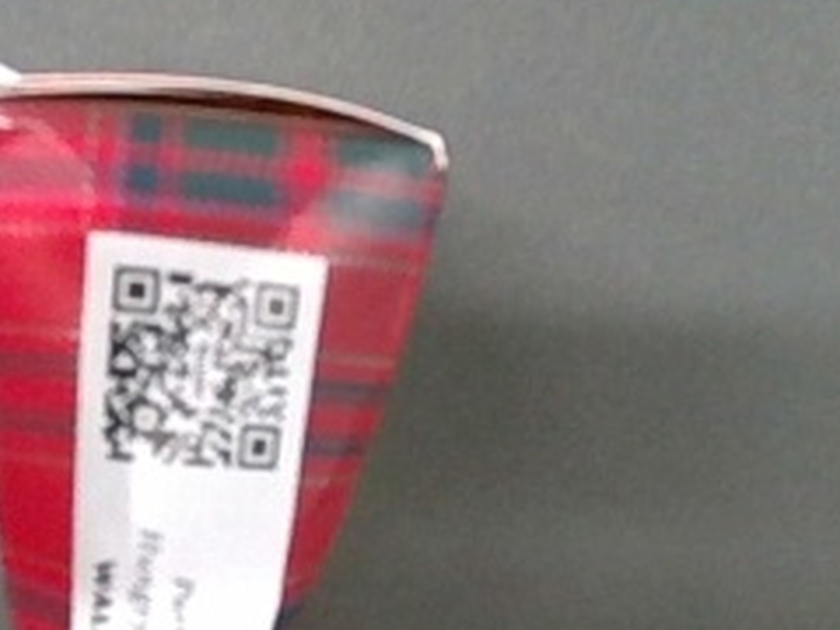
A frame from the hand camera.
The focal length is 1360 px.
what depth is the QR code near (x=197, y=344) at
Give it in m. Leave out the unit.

0.111

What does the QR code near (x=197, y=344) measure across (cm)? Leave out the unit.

1.5

